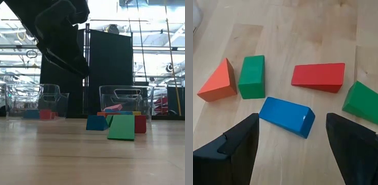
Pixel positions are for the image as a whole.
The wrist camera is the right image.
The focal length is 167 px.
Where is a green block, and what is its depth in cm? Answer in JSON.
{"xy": [251, 77], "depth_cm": 20.7}
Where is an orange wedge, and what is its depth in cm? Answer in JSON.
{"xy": [218, 83], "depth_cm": 20.0}
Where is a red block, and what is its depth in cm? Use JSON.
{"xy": [318, 77], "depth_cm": 20.2}
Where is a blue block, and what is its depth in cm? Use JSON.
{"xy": [286, 116], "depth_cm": 18.8}
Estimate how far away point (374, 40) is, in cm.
23.4
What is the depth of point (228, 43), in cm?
25.7
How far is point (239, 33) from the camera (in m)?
0.261
